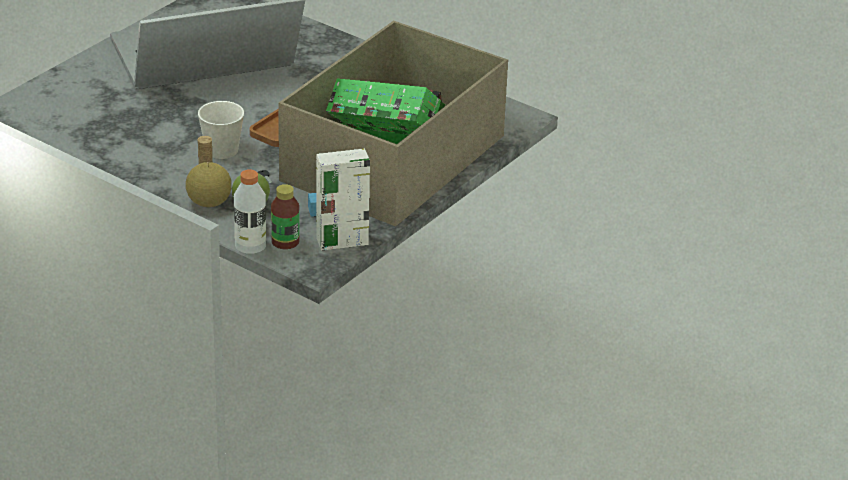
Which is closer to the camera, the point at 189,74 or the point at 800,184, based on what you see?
the point at 189,74

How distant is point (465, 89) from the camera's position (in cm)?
409.1

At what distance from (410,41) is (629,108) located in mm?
1590

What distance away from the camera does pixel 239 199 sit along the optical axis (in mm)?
3696

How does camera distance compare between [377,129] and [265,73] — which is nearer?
[377,129]

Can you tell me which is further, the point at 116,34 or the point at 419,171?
the point at 116,34

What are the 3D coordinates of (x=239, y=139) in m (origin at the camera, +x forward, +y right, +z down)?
(4.006, -0.349, -0.190)

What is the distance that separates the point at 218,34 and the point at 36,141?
71.1 cm

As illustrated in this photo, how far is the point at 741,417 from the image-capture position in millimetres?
4551

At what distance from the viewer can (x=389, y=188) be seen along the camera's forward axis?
3.798m

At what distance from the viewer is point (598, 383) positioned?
4633mm

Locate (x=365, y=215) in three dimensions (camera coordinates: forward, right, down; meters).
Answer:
(3.746, -0.103, -0.043)

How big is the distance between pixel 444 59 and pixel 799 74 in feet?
6.407

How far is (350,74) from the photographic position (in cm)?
403.0

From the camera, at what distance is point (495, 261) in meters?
5.001

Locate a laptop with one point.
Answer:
[210,43]

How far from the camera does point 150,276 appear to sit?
3.459 meters

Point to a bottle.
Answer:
(250, 214)

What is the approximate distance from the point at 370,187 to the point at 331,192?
14.0 cm
